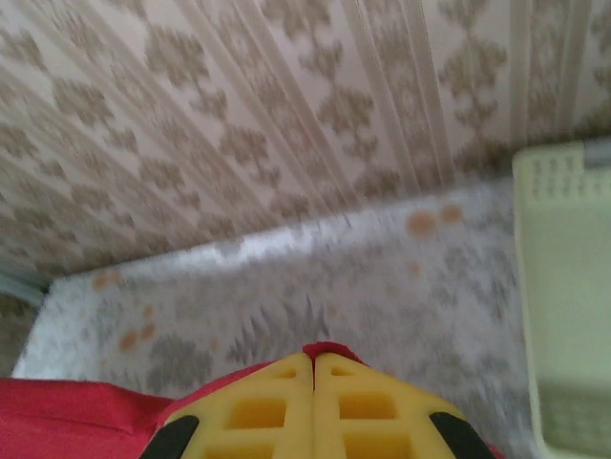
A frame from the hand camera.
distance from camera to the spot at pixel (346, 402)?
7.1 cm

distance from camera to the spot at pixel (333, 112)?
44.1 cm

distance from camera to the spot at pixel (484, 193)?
48.6 cm

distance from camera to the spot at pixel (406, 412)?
6.4 cm

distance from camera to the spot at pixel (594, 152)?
37.1 cm

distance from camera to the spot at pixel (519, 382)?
36.3 cm

